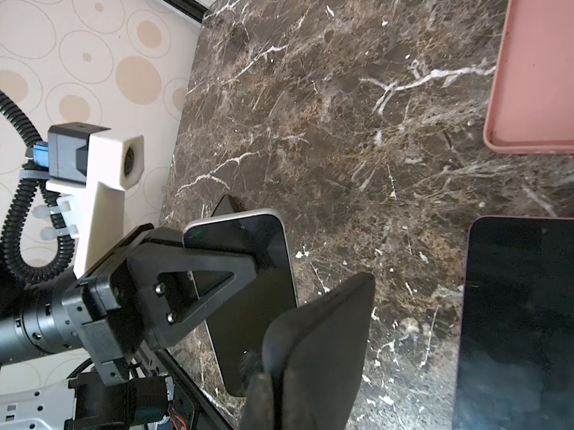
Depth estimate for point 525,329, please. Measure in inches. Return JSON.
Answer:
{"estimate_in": 8.0}
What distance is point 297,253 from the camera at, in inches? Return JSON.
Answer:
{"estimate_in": 14.8}
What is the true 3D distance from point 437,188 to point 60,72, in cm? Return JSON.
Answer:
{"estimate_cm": 77.3}
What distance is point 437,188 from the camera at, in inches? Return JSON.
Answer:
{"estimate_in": 10.5}
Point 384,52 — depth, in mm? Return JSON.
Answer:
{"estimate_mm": 333}
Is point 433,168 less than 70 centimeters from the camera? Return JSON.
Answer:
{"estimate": true}
